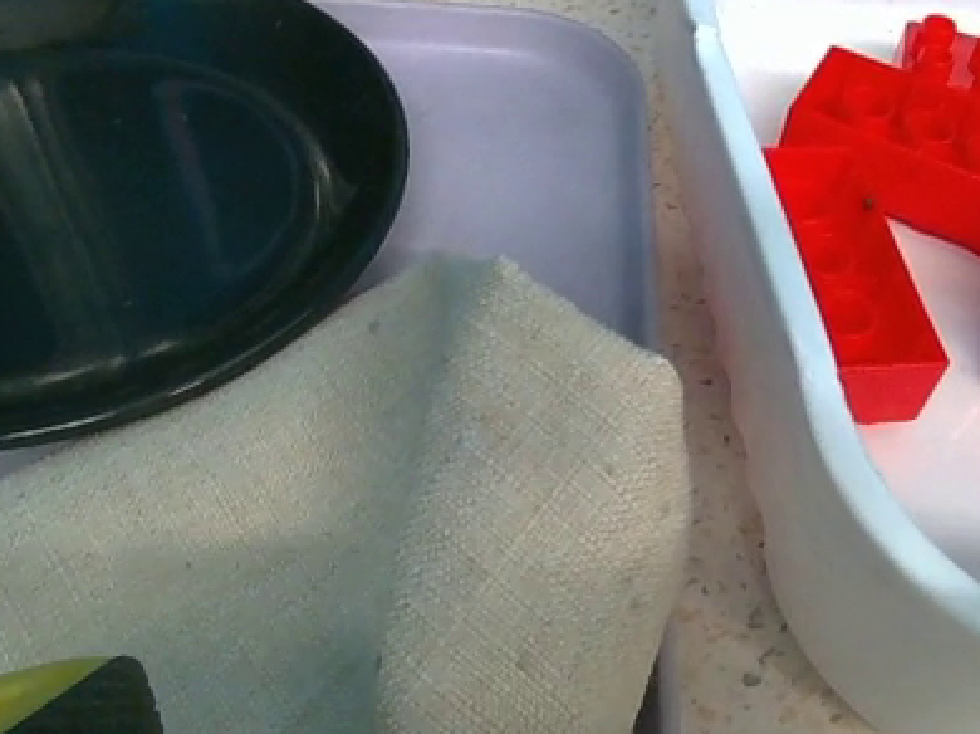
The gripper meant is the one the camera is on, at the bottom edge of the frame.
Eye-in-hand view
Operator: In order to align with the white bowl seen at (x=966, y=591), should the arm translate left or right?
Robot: right
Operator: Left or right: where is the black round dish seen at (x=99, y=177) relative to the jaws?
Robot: left
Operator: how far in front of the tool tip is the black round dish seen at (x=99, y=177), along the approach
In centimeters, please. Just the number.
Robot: 13.9
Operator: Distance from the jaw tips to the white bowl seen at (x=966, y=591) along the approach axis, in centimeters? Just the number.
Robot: 2.1
